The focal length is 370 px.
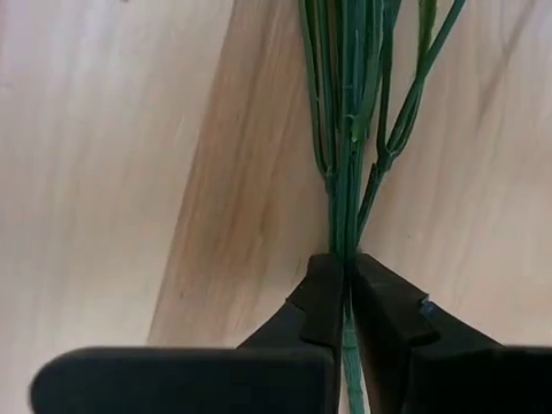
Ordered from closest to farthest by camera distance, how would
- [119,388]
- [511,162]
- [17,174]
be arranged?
[119,388] < [17,174] < [511,162]

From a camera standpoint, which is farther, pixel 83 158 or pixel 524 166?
pixel 524 166

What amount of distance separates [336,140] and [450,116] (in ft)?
0.11

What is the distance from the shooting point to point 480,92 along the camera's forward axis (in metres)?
0.10

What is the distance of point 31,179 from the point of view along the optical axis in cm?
8.8

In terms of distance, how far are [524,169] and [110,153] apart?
0.384 ft

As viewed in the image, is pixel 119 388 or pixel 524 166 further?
pixel 524 166

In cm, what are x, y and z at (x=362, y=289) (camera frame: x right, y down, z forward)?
(2.0, 1.9, 8.6)

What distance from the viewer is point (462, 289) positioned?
0.12 m

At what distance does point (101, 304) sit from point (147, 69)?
6.0 cm

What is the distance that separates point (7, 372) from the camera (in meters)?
0.10

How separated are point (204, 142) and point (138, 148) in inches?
0.59

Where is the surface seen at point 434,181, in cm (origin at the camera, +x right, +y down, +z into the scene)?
(4.6, -0.8, 10.5)

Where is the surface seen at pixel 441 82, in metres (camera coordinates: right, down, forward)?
(0.044, -0.033, 0.096)

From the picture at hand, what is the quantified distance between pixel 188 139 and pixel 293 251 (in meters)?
0.04

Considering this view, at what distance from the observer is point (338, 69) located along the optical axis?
0.09 meters

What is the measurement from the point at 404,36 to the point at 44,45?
8.1 cm

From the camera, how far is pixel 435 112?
0.323ft

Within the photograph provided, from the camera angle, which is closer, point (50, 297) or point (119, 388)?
point (119, 388)

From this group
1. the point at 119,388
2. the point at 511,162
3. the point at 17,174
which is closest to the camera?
the point at 119,388

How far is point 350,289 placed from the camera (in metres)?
0.10

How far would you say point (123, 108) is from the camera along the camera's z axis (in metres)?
0.09

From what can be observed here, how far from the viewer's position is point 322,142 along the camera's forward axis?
9.8 centimetres
